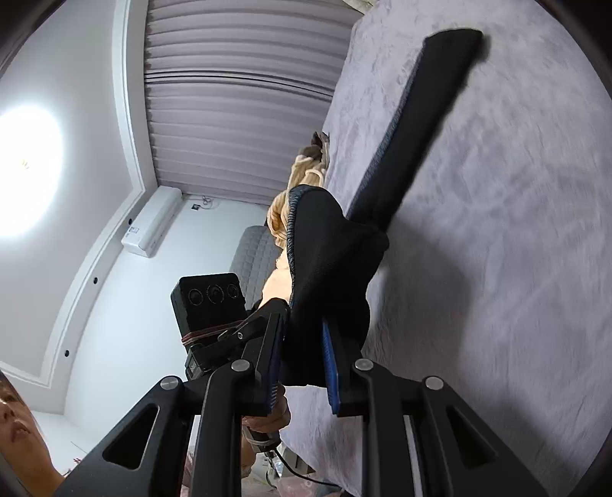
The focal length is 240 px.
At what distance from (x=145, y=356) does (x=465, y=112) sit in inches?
86.07

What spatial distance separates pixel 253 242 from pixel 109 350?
5.618ft

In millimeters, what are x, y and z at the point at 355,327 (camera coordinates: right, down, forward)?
(30, 36, 121)

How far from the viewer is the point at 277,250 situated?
2.060 meters

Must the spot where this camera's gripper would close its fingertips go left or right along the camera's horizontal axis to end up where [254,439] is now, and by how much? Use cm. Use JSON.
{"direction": "left", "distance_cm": 5.0}

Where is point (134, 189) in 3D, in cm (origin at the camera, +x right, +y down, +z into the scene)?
(-192.3, -83.5, 217.8)

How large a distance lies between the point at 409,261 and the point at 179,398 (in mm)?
202

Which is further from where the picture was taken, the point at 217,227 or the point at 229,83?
the point at 217,227

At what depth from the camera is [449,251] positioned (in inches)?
5.55

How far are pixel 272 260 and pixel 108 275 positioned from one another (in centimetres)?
174.9

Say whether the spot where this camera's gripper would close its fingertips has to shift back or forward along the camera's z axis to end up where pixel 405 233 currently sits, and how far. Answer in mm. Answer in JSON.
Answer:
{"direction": "forward", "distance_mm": 86}

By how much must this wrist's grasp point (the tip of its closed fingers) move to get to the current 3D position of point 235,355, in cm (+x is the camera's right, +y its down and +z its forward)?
(-4.1, 2.3, 0.6)

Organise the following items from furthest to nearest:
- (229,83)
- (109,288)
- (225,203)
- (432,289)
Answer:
1. (225,203)
2. (109,288)
3. (229,83)
4. (432,289)

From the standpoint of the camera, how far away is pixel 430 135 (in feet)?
0.579

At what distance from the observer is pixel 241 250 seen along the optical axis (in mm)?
2121

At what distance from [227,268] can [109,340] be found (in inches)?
53.47

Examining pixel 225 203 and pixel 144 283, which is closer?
pixel 144 283

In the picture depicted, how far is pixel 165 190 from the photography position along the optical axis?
235.5 cm

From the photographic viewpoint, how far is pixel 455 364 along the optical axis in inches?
4.28

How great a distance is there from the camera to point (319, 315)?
116 millimetres

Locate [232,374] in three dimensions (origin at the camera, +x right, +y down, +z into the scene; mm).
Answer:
(-22, 38, 70)

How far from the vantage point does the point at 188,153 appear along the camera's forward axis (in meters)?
2.101

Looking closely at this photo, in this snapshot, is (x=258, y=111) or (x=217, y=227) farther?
(x=217, y=227)

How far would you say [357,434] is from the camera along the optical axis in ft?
0.672

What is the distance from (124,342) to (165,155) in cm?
196.5

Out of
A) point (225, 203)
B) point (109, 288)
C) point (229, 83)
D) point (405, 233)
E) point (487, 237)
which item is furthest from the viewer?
point (225, 203)

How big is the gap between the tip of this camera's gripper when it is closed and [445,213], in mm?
134
